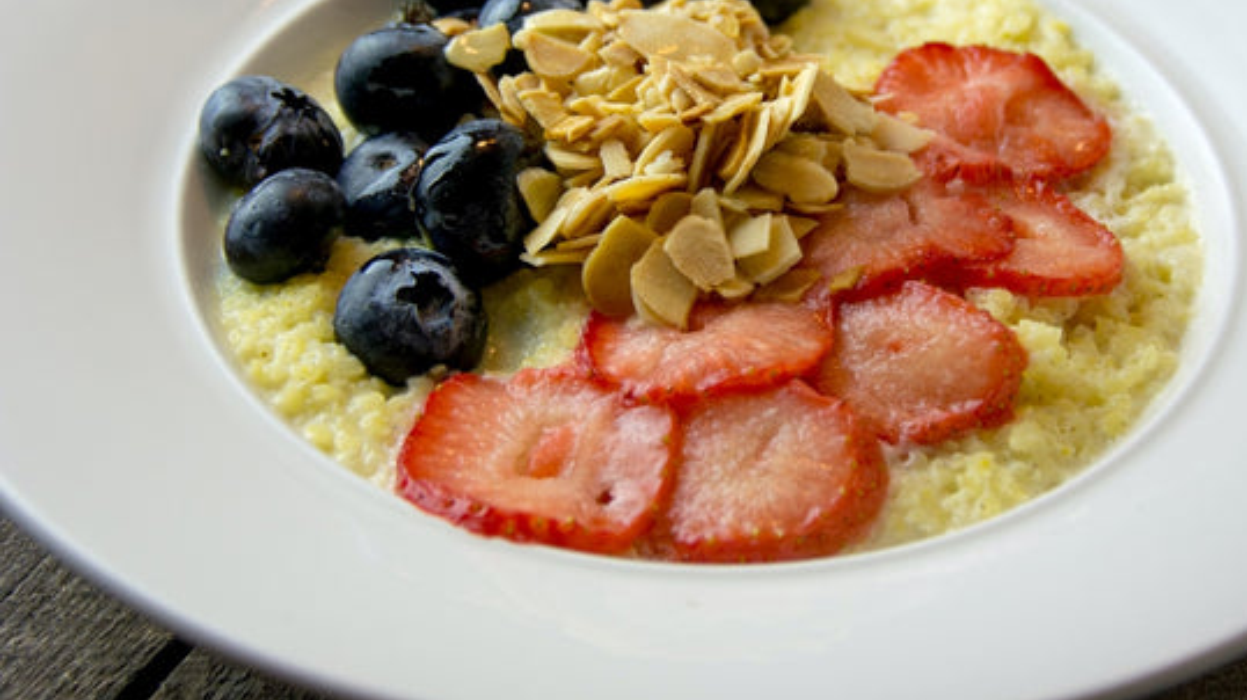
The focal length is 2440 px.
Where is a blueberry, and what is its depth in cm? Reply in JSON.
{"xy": [476, 198], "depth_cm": 25.2}
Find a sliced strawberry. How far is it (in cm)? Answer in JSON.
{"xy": [541, 460], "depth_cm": 23.6}
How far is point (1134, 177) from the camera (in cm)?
27.1
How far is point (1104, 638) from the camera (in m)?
0.21
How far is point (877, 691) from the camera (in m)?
0.21
